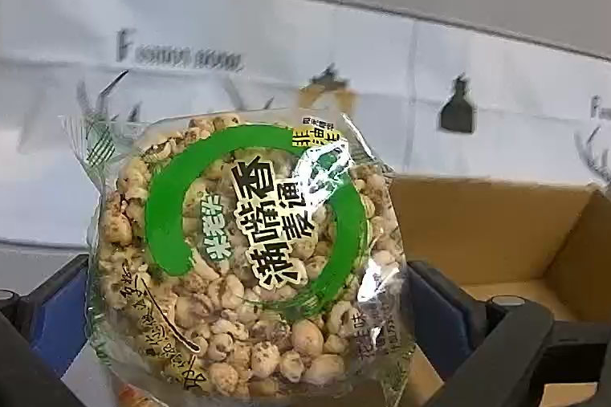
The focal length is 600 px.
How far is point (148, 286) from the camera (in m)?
0.126
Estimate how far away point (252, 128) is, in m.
0.144
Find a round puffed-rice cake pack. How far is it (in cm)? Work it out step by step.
Position in the image: (248, 255)
Edges: (94, 258), (402, 255)
Apparent span = sqrt((402 - 94)**2 + (258 - 255)**2) = 308 px
Actual span ~ 7.0 cm
Distance from the camera = focal length * actual span / apparent span = 600 * 7.0 / 308 = 13.6 cm
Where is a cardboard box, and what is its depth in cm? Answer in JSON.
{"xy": [564, 248], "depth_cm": 47.8}
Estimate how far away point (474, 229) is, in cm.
43.3
